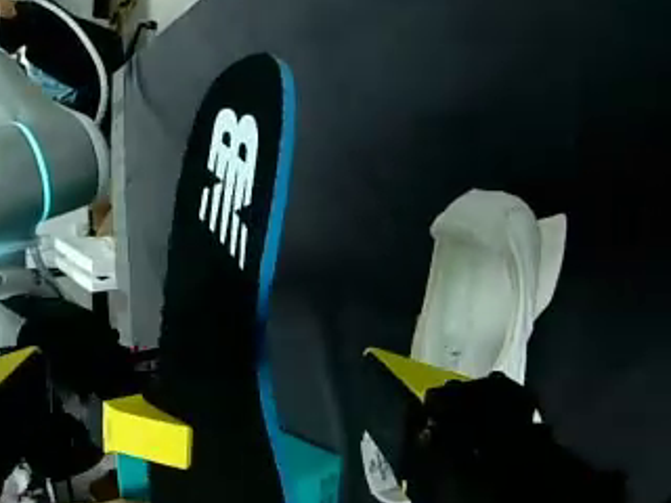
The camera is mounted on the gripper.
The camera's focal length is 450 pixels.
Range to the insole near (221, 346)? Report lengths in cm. 14.8 cm
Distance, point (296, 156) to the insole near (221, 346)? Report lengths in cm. 38.9 cm
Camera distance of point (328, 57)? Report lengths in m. 0.459 m
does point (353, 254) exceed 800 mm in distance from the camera No
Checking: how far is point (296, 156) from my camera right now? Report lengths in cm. 50.9 cm
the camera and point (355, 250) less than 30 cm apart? No
